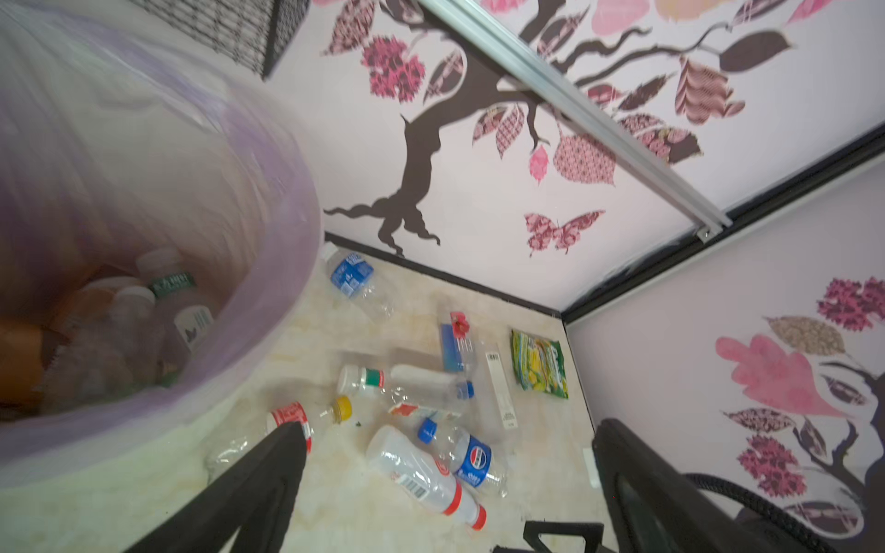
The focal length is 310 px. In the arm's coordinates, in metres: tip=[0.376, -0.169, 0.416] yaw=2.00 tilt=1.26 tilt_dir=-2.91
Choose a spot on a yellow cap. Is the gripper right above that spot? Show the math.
Yellow cap: pixel (342, 404)
Where the gripper would land: (251, 533)
Error right in the image: about 0.057 m
Error up in the image: about 0.125 m
Image right, in the arm's axes = (cos(yaw), sin(yaw)) = (cos(2.00), sin(2.00)) = (-0.416, 0.909)
Image up, in the arm's axes = (-sin(yaw), cos(yaw)) = (-0.909, -0.416)
Move = error right * image right + error up * image up = 0.057 * (-0.416, 0.909) + 0.125 * (-0.909, -0.416) = (-0.137, 0.000) m
New position = tip + move = (0.376, -0.169) + (-0.137, 0.000) = (0.239, -0.169) m
Length of the move = sqrt((-0.137)^2 + 0.000^2) = 0.137 m
Lined up (within 0.02 m)? 0.137 >= 0.02, so no
